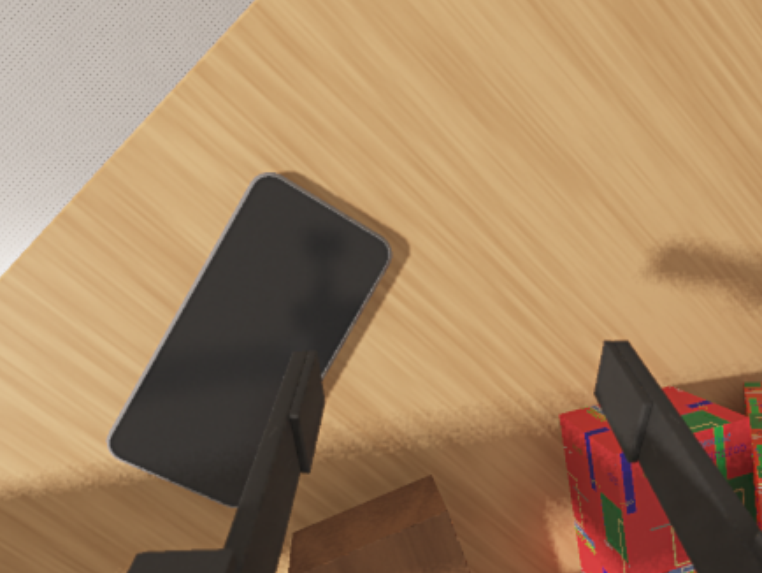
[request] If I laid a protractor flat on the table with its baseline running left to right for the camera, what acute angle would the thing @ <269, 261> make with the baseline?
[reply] about 60°
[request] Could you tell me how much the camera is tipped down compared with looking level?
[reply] about 82°
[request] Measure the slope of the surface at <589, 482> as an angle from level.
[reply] about 90°
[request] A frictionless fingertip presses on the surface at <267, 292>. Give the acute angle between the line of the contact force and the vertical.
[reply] about 0°
